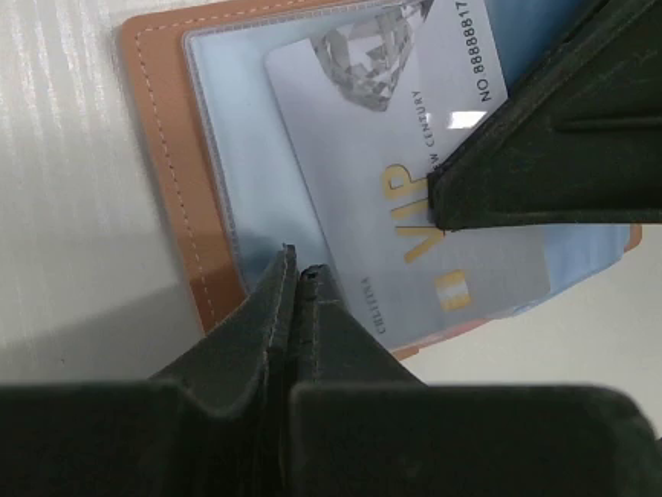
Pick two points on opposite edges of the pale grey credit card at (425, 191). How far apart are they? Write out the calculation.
Physical size ~ 8.2 cm
Endpoints: (370, 20), (467, 321)
Size in pixels = sqrt((467 - 370)**2 + (321 - 20)**2) = 316 px
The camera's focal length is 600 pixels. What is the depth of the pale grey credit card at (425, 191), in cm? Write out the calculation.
Depth = focal length * physical size / size in pixels = 600 * 8.2 / 316 = 15.6 cm
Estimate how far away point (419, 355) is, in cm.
17.9
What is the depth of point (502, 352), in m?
0.197
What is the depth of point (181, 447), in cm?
3.9
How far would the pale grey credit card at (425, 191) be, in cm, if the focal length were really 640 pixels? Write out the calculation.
Depth = focal length * physical size / size in pixels = 640 * 8.2 / 316 = 16.6 cm
